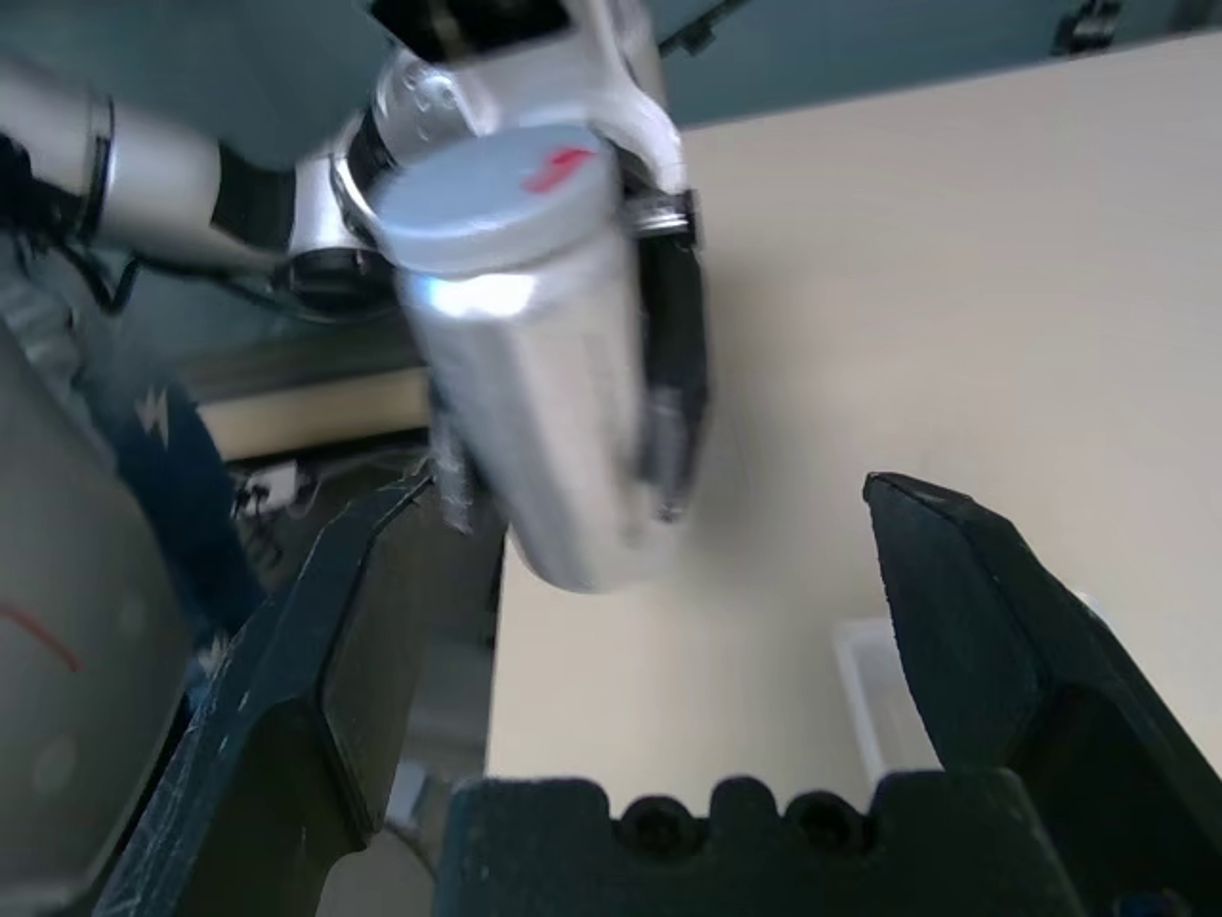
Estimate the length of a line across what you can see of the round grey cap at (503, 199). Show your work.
Actual size ≈ 5.2 cm
Edge pixels: (376, 232), (615, 172)
Size in the image = √((615 − 376)² + (232 − 172)²) = 246 px
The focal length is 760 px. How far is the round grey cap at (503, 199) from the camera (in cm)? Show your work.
Distance = focal length × actual size / size in the image = 760 × 5.2 / 246 = 16.1 cm
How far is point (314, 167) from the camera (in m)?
0.373
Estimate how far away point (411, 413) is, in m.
1.447
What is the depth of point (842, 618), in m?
0.345
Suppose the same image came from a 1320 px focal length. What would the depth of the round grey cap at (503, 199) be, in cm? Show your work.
Distance = focal length × actual size / size in the image = 1320 × 5.2 / 246 = 27.9 cm
